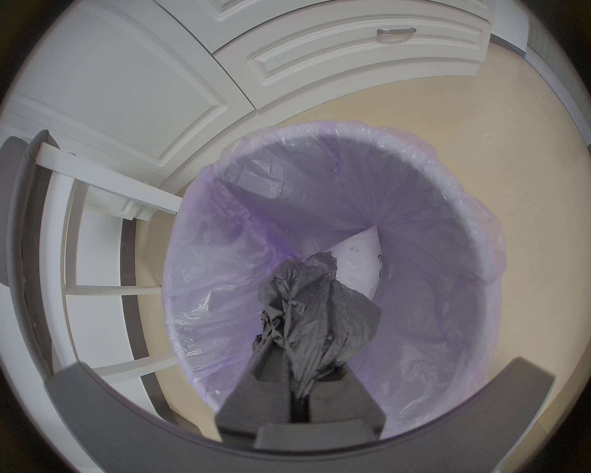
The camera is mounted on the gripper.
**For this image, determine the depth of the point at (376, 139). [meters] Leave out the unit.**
0.071

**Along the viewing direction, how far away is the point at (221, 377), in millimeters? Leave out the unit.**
105

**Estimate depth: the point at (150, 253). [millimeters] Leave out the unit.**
592

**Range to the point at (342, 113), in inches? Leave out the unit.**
13.6

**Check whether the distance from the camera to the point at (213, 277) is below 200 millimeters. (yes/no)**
yes

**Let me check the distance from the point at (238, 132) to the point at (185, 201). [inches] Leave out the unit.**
16.1

